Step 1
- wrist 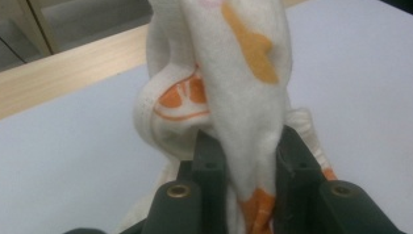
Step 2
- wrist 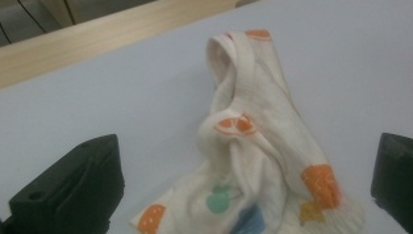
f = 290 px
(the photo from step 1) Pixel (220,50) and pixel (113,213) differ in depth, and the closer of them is pixel (220,50).
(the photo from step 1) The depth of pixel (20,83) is 0.306 metres.
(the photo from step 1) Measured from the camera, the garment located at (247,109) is 0.079 metres away.
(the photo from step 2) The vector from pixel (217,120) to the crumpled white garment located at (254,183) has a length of 0.041 metres.
